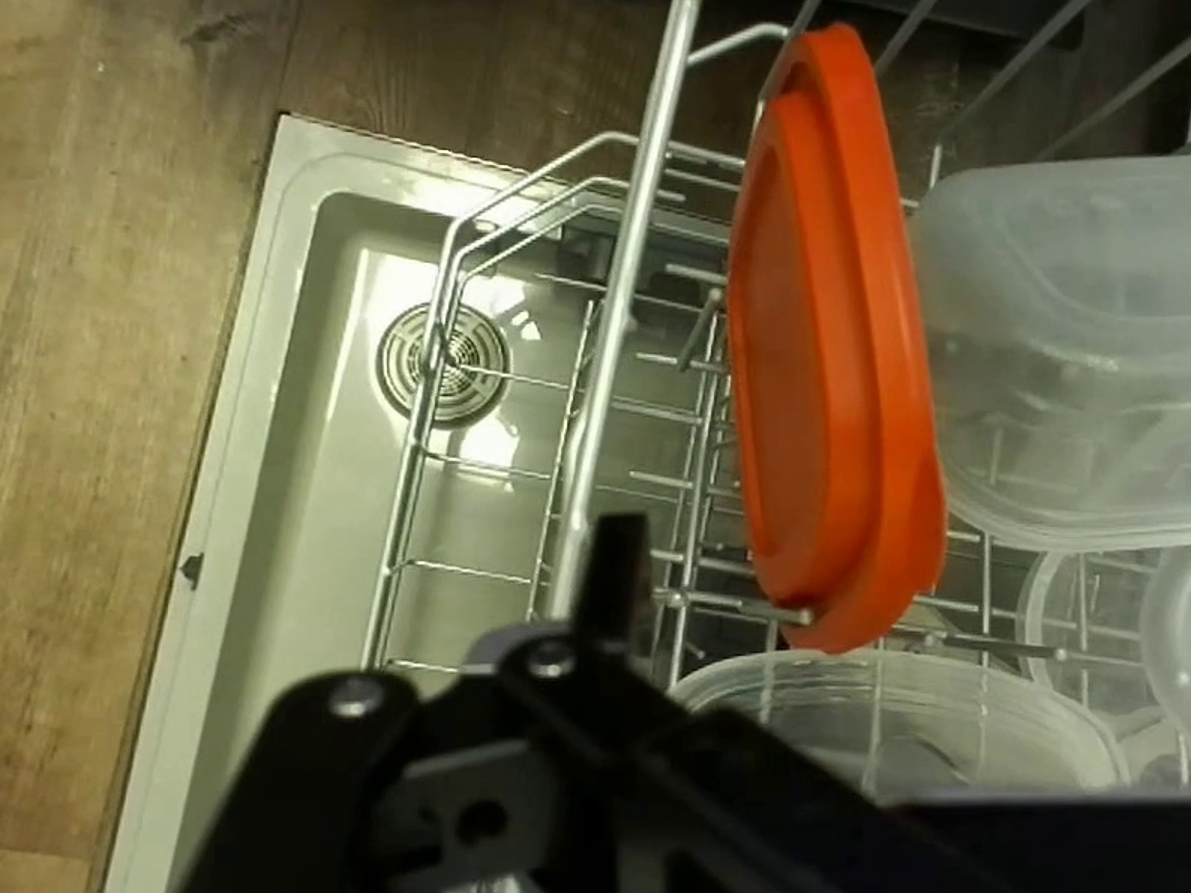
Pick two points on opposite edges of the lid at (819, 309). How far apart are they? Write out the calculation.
True size ≈ 15.4 cm
Endpoints: (789, 62), (860, 644)
Apparent size = √((860 − 789)² + (644 − 62)²) = 586 px
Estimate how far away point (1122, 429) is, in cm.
30.6
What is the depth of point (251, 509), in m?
0.69
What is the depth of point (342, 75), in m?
0.91
